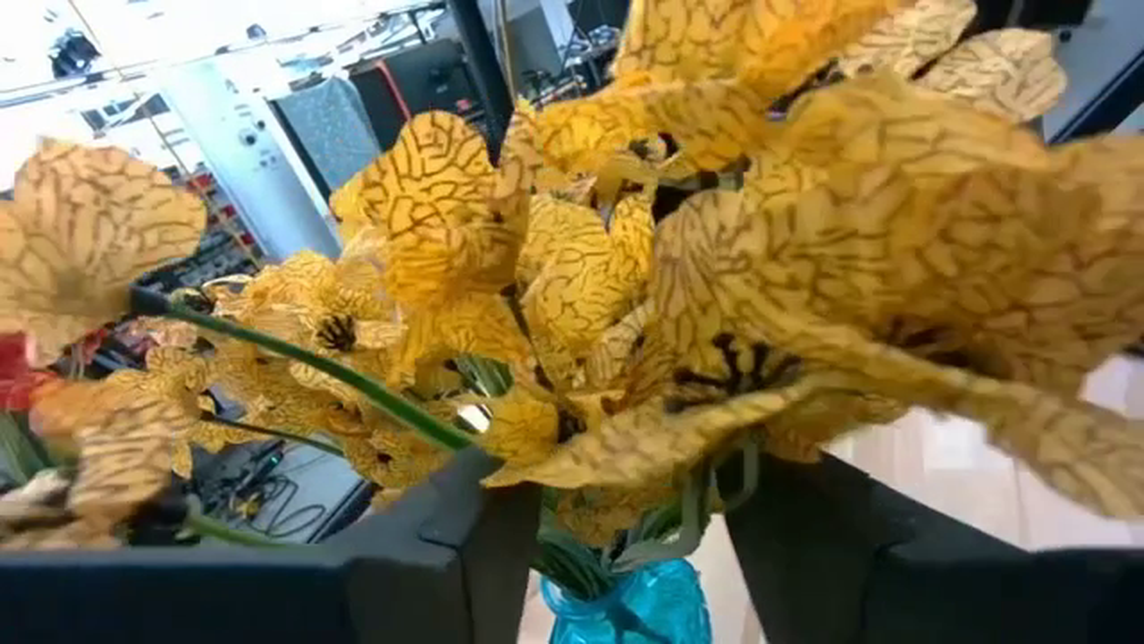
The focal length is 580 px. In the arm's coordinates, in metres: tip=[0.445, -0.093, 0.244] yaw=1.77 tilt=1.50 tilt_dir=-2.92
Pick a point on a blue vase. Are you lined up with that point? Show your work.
Blue vase: at (653, 609)
Spot straight below the gripper: (630, 428)
Error right in the picture ≈ -0.026 m (measured parallel to the ground, though from here the point appears right of the landing spot)
Error up in the picture ≈ 0.083 m (measured parallel to the ground, though from here the point appears below the landing spot)
Picture right, in the arm's axes = (cos(yaw), sin(yaw)) = (cos(1.77), sin(1.77)) = (-0.198, 0.980)
Picture up, in the arm's axes = (-sin(yaw), cos(yaw)) = (-0.980, -0.198)
Move = error right · picture right + error up · picture up = -0.026 · (-0.198, 0.980) + 0.083 · (-0.980, -0.198) = (-0.076, -0.042) m
Goal = tip + move = (0.445, -0.093) + (-0.076, -0.042) = (0.369, -0.135) m
Distance to move = √((-0.076)² + (-0.042)²) = 0.087 m
Lined up (within 0.02 m)? 0.087 ≥ 0.02, so no
